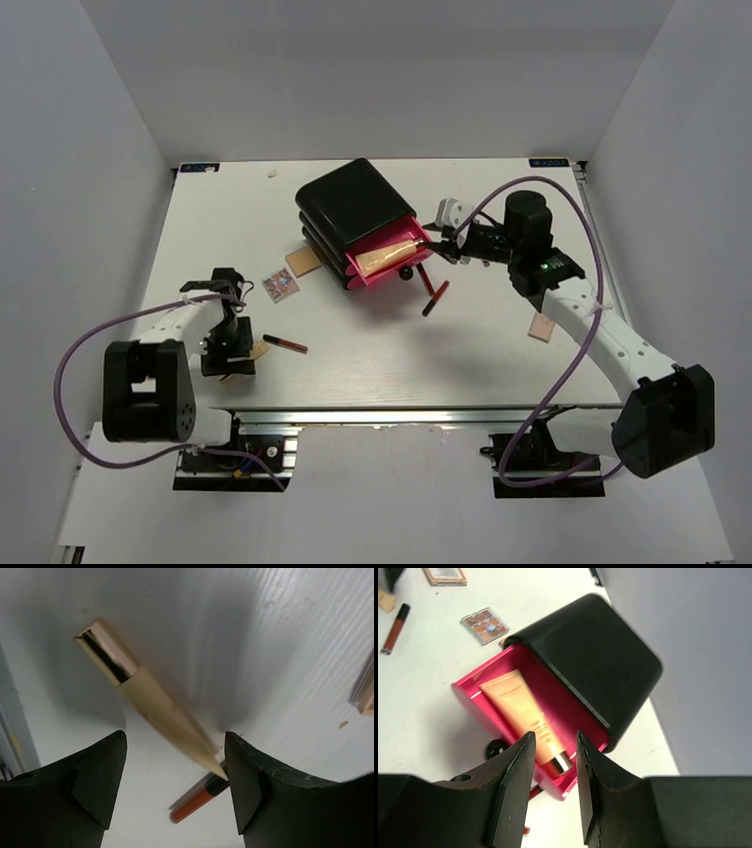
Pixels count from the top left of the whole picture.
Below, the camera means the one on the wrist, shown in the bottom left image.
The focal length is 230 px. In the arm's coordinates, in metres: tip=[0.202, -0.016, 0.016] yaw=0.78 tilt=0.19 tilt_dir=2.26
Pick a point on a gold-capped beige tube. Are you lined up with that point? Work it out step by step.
Gold-capped beige tube: at (158, 711)
Where the gripper would land: (174, 735)
Gap right in the picture ~ -0.008 m
Gap up in the picture ~ 0.029 m
Picture right, in the arm's axes = (cos(yaw), sin(yaw)) = (cos(0.78), sin(0.78)) = (0.711, 0.703)
Picture up, in the arm's axes = (-sin(yaw), cos(yaw)) = (-0.703, 0.711)
Move = gap right * picture right + gap up * picture up = -0.008 * (0.711, 0.703) + 0.029 * (-0.703, 0.711) = (-0.026, 0.015) m
Target = tip + move = (0.202, -0.016) + (-0.026, 0.015) = (0.176, -0.001) m
Length of the move = sqrt((-0.026)**2 + 0.015**2) = 0.030 m
Lined up (within 0.02 m)? 0.030 >= 0.02, so no
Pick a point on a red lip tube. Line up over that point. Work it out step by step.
Red lip tube: at (196, 801)
Where the gripper would land: (174, 735)
Gap right in the picture ~ 0.017 m
Gap up in the picture ~ -0.080 m
Picture right, in the arm's axes = (cos(yaw), sin(yaw)) = (cos(0.78), sin(0.78)) = (0.711, 0.703)
Picture up, in the arm's axes = (-sin(yaw), cos(yaw)) = (-0.703, 0.711)
Move = gap right * picture right + gap up * picture up = 0.017 * (0.711, 0.703) + (-0.080) * (-0.703, 0.711) = (0.068, -0.045) m
Target = tip + move = (0.202, -0.016) + (0.068, -0.045) = (0.270, -0.061) m
Length of the move = sqrt(0.068**2 + (-0.045)**2) = 0.082 m
Lined up already (within 0.02 m)? 0.082 >= 0.02, so no
